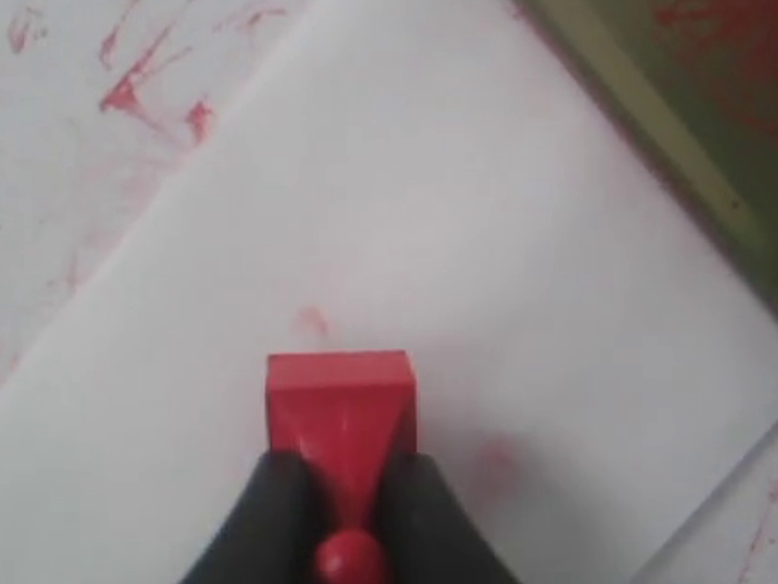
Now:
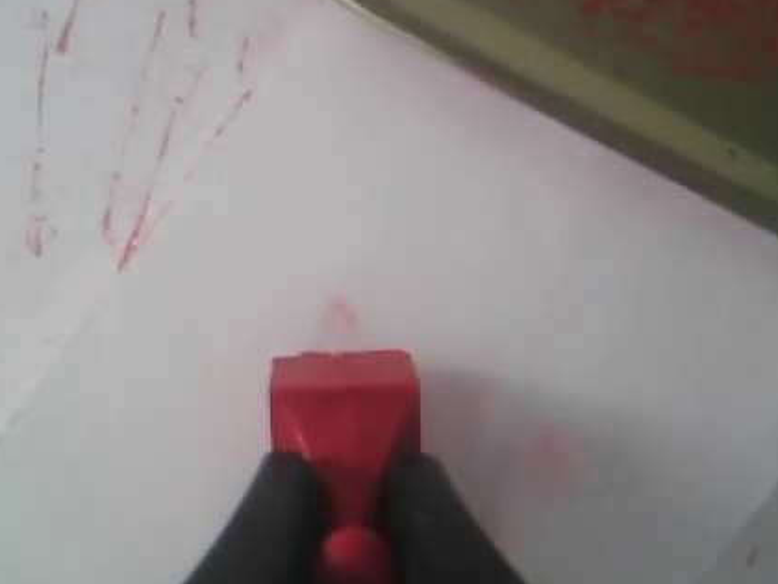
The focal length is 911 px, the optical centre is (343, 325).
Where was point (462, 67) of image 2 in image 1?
[530, 27]
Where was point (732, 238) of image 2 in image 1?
[706, 281]
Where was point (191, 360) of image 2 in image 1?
[150, 223]
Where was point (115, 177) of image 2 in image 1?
[135, 0]
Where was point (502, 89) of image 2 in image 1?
[560, 64]
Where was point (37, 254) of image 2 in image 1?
[16, 51]
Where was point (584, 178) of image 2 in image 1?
[599, 179]
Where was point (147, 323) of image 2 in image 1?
[114, 168]
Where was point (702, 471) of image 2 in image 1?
[604, 488]
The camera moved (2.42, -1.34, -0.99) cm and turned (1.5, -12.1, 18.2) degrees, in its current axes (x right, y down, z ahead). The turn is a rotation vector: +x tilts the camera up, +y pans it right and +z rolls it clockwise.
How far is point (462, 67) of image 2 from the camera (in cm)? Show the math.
Same point in image 1: (530, 27)
Lens distortion: small
Without the rotation = (530, 27) rotated by (-1.5, 12.1, -18.2) degrees = (629, -40)
Disparity in x = 629 - 462 = 167 px
Pixels from centre = 629 - 343 = 286 px
Depth = (focal length × move right - pixels from centre × move ahead) / disparity = (911 × 2.42 - 286 × (-0.99)) / 167 = (2204.62 - (-283.14)) / 167 = 2487.76 / 167 = 14.9 cm
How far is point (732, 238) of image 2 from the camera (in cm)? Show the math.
Same point in image 1: (706, 281)
Lens distortion: small
Without the rotation = (706, 281) rotated by (-1.5, 12.1, -18.2) degrees = (915, 145)
Disparity in x = 915 - 732 = 183 px
Pixels from centre = 915 - 343 = 572 px
Depth = (focal length × move right - pixels from centre × move ahead) / disparity = (911 × 2.42 - 572 × (-0.99)) / 183 = (2204.62 - (-566.28)) / 183 = 2770.9 / 183 = 15.1 cm
